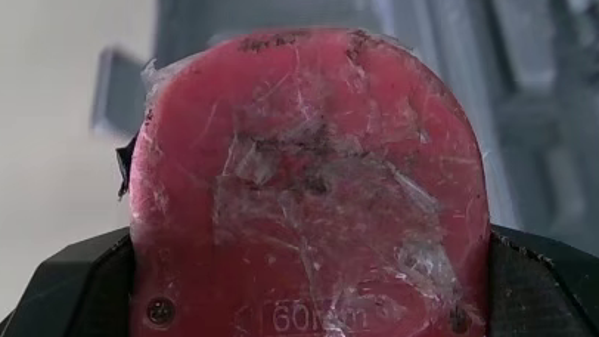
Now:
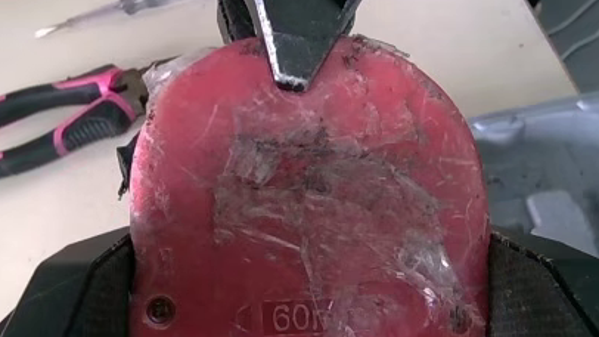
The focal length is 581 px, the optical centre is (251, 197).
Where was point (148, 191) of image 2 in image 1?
moved
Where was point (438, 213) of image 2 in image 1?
moved
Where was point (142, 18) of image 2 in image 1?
out of view
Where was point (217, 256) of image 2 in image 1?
moved
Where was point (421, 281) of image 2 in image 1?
moved
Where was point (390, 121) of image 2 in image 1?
moved
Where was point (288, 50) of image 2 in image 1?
moved
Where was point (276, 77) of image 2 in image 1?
moved
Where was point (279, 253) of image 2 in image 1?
moved
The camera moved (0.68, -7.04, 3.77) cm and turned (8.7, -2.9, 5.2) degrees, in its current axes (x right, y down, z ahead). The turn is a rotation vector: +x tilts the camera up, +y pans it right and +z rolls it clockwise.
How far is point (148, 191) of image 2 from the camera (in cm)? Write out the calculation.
Match in image 1: it moved, so can't triangulate
Estimated depth ≈ 9.2 cm
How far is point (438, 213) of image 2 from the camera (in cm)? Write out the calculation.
Match in image 1: it moved, so can't triangulate
Estimated depth ≈ 9.1 cm
